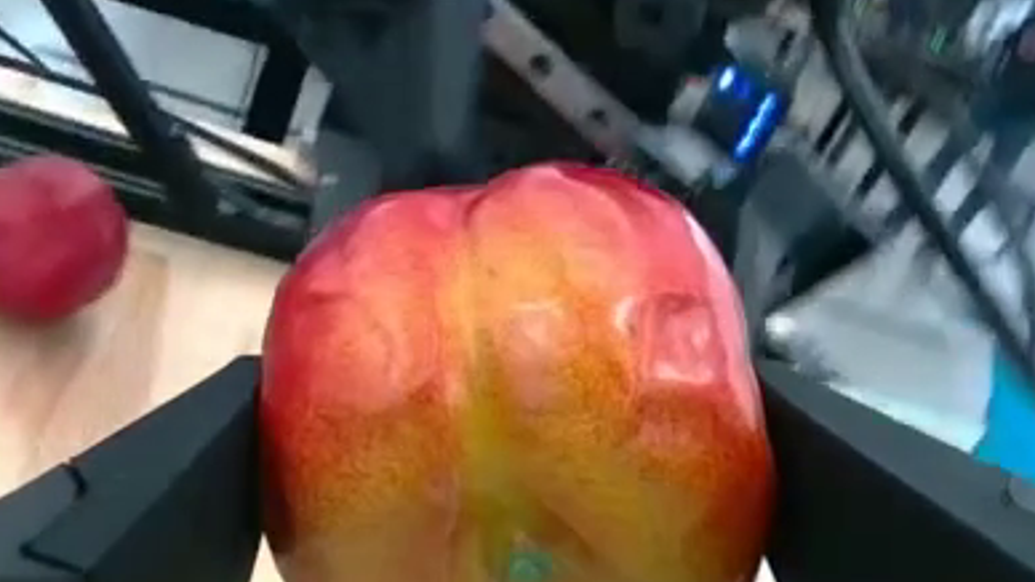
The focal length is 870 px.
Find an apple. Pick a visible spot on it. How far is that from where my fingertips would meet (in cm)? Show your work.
Where the fingertips would meet: pixel (510, 395), depth ≈ 10.9 cm
Apple: pixel (513, 420), depth ≈ 8.5 cm
Forward = object depth - fingertip depth = 8.5 - 10.9 = -2.4 cm
Right of the fingertips ≈ -0.2 cm
Down from the fingertips ≈ -0.2 cm
Straight-line distance = sqrt(forward^2 + right^2 + down^2) = sqrt((-2.4)^2 + (-0.2)^2 + (-0.2)^2) = 2.4 cm
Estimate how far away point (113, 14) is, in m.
0.84
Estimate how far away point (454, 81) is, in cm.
13.7
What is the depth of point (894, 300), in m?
3.29
